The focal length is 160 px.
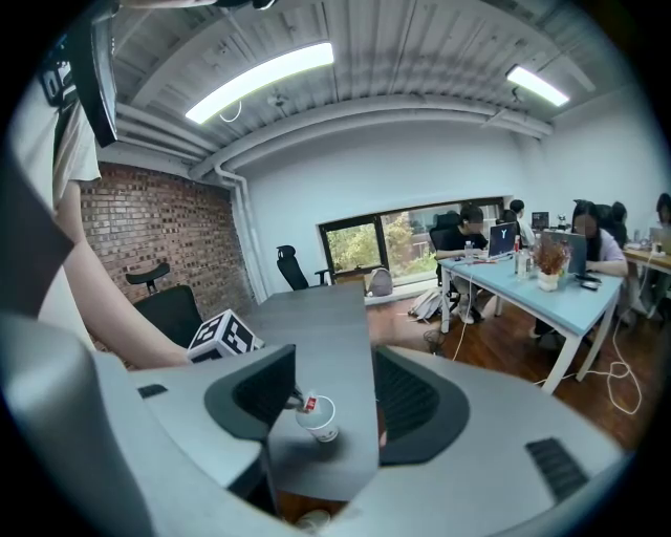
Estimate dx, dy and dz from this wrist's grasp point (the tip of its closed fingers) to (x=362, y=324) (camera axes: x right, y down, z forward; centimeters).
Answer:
(11.6, 20.2, 55.6)

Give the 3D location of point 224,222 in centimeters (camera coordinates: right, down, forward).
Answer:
(-175.5, -67.8, 212.3)

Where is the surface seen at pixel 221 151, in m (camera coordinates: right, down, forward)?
(-1.393, -1.384, 1.404)

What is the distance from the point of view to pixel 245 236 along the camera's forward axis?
216.5 cm

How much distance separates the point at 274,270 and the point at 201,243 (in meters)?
1.124

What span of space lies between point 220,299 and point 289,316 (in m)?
1.640

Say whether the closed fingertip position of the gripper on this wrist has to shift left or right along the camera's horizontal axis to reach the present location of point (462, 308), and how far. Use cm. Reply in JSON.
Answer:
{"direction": "right", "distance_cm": 129.3}

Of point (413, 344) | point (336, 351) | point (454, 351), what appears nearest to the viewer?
point (336, 351)

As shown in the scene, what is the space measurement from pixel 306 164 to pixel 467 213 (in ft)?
7.006

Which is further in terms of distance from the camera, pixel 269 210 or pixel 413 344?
pixel 269 210

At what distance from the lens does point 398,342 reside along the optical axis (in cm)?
144.0

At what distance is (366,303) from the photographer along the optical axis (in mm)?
2343

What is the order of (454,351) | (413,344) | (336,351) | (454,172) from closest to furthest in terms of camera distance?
(336,351)
(454,351)
(413,344)
(454,172)

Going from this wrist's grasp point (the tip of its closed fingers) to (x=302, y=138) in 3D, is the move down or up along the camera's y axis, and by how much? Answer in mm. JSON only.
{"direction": "up", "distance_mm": 1573}

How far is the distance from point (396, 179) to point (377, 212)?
0.555 m

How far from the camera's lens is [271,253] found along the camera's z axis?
2394 millimetres

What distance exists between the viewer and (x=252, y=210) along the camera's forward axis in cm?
216.6

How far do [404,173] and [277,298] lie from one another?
2301mm

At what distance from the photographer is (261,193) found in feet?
7.254

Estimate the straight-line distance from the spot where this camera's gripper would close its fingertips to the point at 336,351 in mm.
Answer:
489

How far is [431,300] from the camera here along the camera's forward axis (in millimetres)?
1756

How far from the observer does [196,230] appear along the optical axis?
5.236ft

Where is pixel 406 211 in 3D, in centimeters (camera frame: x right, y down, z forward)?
(106.1, -84.6, 225.1)

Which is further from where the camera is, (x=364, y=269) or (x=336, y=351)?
(x=364, y=269)

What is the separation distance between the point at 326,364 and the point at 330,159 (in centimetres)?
243.1

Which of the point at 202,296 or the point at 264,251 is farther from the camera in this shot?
the point at 264,251

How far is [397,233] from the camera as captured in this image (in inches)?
92.61
